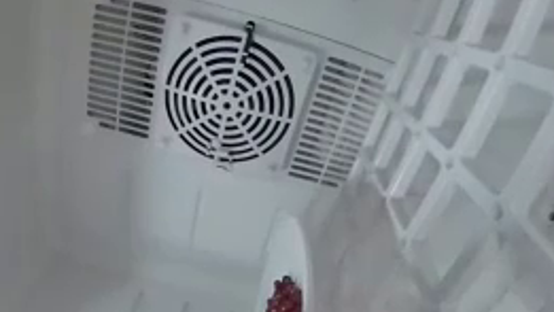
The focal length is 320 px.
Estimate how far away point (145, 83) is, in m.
0.18
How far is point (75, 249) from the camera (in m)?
0.23
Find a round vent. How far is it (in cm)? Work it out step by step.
Pixel: (230, 90)
Edge pixels: (166, 98), (293, 98)
Size in pixels = 293 - 166 = 127 px
Actual size: about 7.8 cm
Depth = focal length * actual size / size in pixels = 320 * 7.8 / 127 = 19.7 cm
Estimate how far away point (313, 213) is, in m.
0.23
